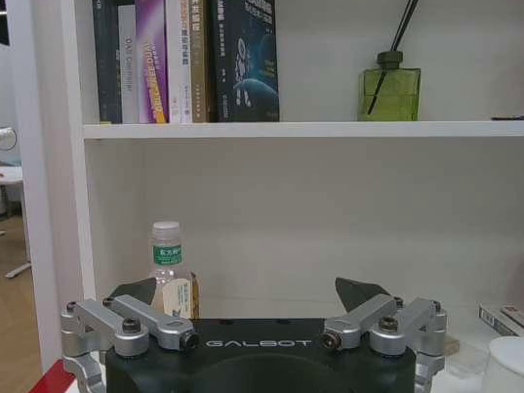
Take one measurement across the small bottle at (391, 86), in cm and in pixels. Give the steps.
True span ≈ 9.4 cm
Endpoints: (360, 86), (419, 86)
Apparent span = 419 − 360 = 59 px
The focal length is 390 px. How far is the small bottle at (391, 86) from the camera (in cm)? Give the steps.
Depth = focal length × true span ÷ apparent span = 390 × 9.4 ÷ 59 = 62.1 cm
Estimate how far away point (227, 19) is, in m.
0.512
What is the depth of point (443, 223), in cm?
70.6
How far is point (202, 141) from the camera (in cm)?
73.1
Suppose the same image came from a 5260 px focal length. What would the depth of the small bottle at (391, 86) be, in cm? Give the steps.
Depth = focal length × true span ÷ apparent span = 5260 × 9.4 ÷ 59 = 838.0 cm
